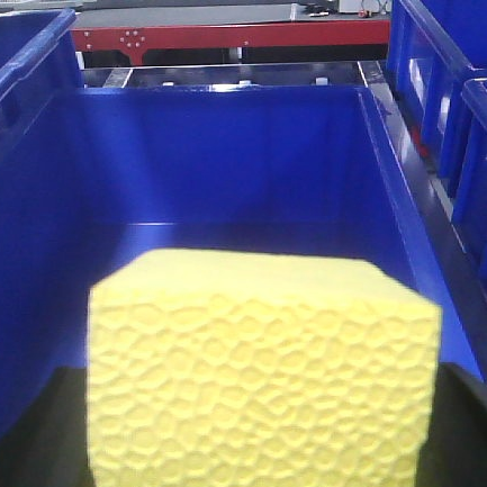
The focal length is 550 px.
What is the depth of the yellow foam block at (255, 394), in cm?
8.3
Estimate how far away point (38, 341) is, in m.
0.525
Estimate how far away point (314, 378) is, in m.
0.083
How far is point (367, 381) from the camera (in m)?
0.084
